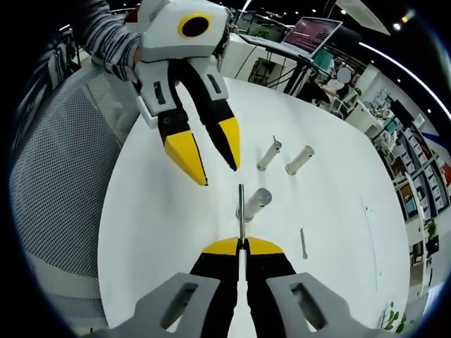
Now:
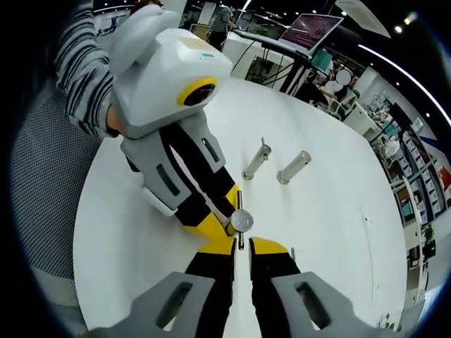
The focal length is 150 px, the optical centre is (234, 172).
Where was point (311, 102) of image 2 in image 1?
[313, 101]
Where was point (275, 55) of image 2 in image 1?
[278, 57]
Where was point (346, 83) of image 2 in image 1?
[347, 81]
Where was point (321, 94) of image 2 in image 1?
[323, 93]
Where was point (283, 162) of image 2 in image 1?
[290, 156]
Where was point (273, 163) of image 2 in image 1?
[282, 156]
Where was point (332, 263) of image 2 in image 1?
[338, 246]
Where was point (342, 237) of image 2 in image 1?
[345, 223]
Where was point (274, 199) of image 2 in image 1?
[284, 188]
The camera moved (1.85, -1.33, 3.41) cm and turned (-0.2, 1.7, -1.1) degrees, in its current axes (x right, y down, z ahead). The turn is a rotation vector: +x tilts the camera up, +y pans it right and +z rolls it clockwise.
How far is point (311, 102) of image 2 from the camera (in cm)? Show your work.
In image 1: (313, 101)
Lens distortion: too large to triangulate
Depth by eye ≈ 192.6 cm
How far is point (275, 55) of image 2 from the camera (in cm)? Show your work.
In image 1: (278, 57)
Lens distortion: too large to triangulate
Depth by eye ≈ 135.2 cm
